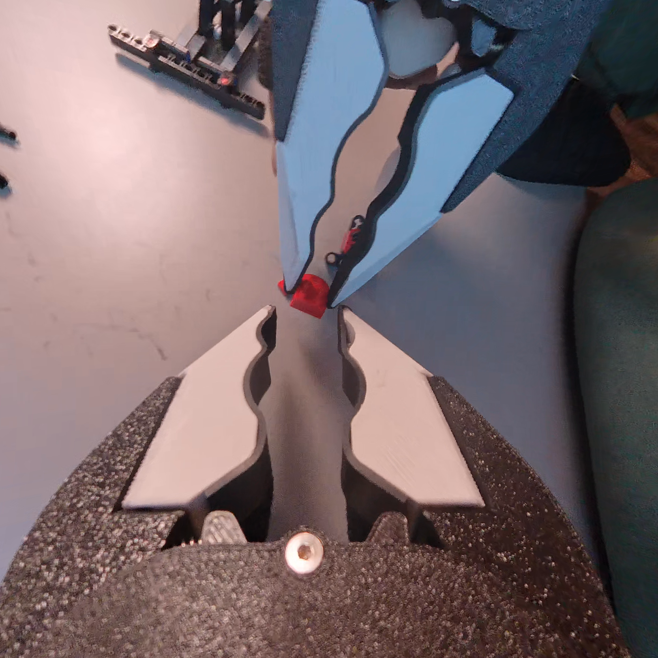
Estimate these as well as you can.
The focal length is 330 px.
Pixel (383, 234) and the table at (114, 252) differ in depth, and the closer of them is pixel (383, 234).
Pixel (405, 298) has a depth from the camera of 0.211m.
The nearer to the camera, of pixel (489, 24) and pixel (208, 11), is pixel (489, 24).
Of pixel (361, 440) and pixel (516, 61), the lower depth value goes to pixel (361, 440).
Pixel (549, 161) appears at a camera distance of 0.289m.
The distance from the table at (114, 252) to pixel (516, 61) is 0.182m.
